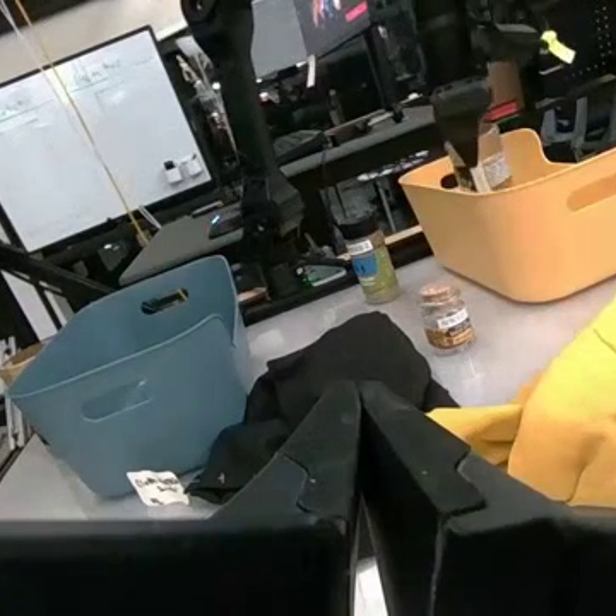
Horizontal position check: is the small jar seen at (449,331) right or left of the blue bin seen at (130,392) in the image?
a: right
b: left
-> a
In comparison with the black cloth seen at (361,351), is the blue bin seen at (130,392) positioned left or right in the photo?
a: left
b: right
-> a
